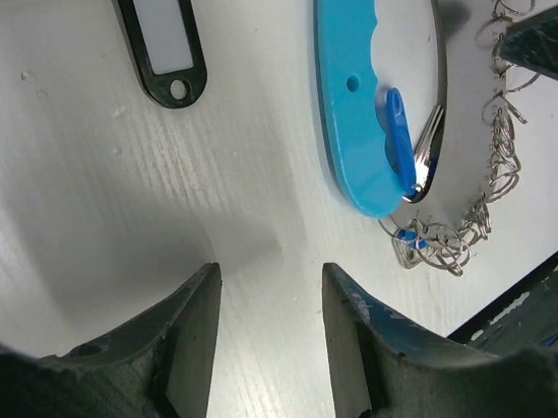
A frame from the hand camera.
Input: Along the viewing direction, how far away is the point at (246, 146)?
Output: 5.8 inches
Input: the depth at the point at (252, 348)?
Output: 6.6 inches
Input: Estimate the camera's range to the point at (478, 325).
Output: 10.2 inches
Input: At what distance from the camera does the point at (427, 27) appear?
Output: 7.3 inches
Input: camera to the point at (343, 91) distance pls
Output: 6.1 inches
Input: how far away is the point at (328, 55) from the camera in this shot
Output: 5.9 inches
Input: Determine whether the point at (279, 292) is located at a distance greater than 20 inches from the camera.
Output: no
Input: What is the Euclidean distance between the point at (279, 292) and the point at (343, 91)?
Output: 3.4 inches
